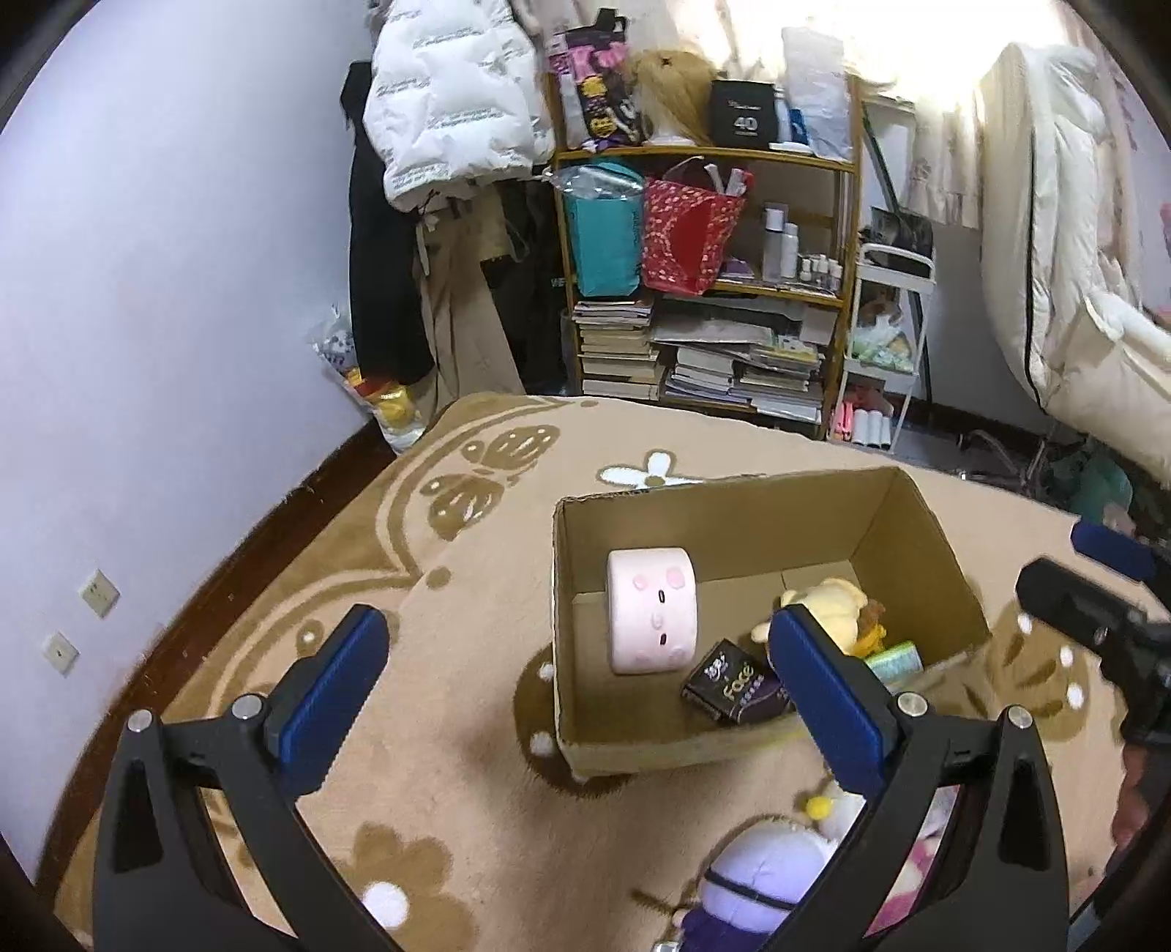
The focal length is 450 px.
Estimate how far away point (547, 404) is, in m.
0.600
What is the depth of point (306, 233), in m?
0.890
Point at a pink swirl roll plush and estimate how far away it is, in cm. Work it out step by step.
Location: (653, 611)
Endpoints: (609, 612), (697, 609)
Apparent span = sqrt((697 - 609)**2 + (612 - 609)**2) = 88 px
Physical span ~ 5.2 cm
Distance = focal length * physical span / apparent span = 450 * 5.2 / 88 = 26.6 cm
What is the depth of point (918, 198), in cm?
71.4
